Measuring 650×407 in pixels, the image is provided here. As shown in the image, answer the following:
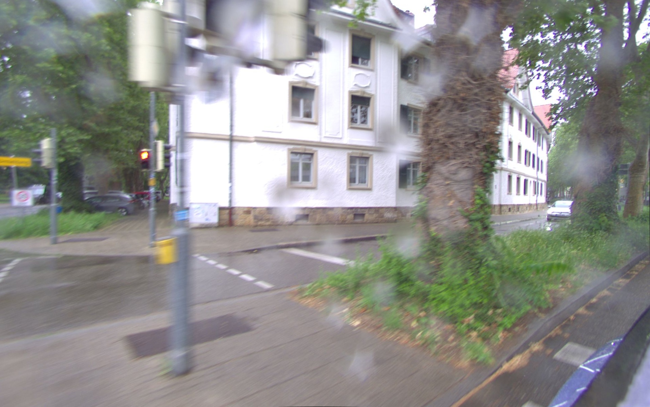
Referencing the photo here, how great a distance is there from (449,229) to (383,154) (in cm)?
1342

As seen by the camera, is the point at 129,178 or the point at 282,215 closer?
the point at 282,215

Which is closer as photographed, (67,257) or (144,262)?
(144,262)

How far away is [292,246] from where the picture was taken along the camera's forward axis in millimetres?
10905

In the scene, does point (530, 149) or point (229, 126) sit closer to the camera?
point (229, 126)

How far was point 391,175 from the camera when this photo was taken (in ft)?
58.7

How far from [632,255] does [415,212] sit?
6629 millimetres

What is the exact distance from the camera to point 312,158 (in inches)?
640

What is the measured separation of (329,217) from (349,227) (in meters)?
1.67

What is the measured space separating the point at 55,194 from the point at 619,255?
1552 cm

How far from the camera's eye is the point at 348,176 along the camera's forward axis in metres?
16.8

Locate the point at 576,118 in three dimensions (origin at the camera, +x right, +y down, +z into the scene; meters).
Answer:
(16.02, -4.91, 21.07)

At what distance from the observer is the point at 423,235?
14.9ft

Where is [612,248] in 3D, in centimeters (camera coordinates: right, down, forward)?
(688, 110, 792)

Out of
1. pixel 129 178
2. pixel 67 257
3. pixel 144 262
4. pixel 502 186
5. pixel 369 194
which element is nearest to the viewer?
pixel 144 262

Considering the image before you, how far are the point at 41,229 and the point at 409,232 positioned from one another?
14164mm

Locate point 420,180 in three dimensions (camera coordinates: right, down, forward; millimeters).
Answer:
(1557, -285, 5222)

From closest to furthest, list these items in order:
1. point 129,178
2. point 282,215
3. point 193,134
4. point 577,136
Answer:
point 577,136
point 193,134
point 282,215
point 129,178

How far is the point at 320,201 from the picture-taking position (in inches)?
641

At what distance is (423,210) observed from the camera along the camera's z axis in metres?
4.97

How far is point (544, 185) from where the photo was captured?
148ft

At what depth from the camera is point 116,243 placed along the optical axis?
422 inches

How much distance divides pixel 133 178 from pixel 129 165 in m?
18.5
